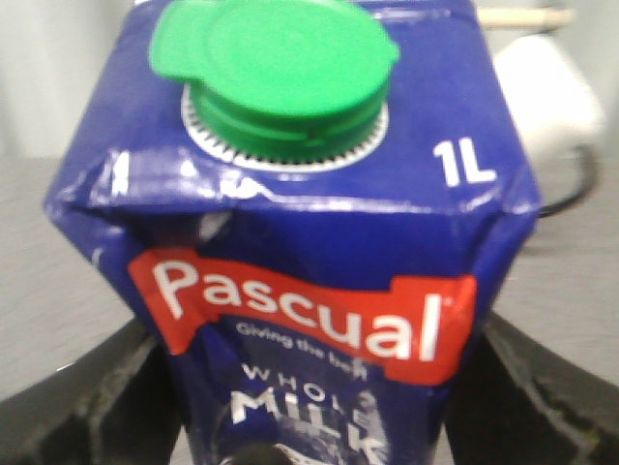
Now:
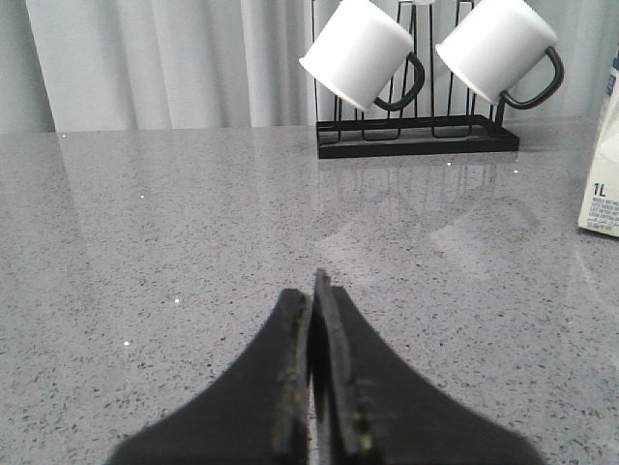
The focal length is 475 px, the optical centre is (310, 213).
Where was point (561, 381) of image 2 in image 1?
out of view
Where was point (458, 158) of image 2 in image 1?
hidden
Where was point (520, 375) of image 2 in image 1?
out of view
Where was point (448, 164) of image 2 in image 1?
hidden
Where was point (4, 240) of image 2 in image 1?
out of view
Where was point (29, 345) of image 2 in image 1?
out of view
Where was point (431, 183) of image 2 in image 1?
hidden
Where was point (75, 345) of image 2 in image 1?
out of view
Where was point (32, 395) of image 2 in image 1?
out of view
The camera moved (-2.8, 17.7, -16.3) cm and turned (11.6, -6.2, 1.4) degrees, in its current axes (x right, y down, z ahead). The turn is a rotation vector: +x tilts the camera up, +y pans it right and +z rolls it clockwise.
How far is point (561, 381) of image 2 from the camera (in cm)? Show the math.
Same point in image 1: out of view, so can't triangulate
Estimated depth: about 21.9 cm
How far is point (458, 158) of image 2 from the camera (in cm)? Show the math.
Same point in image 1: hidden, so can't triangulate
Estimated depth: about 53.1 cm
